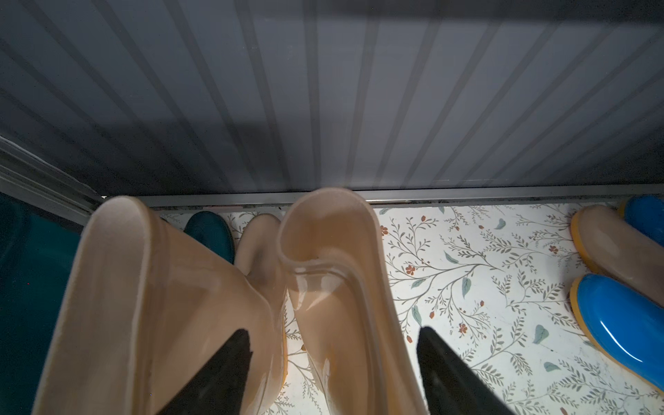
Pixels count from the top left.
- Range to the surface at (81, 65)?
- It's roughly 0.228m from the lens.
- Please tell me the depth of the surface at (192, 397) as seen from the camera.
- The surface at (192, 397) sits about 0.062m away.
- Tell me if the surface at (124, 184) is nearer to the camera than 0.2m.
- nope
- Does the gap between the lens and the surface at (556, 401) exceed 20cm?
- yep
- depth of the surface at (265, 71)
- The depth is 0.240m.
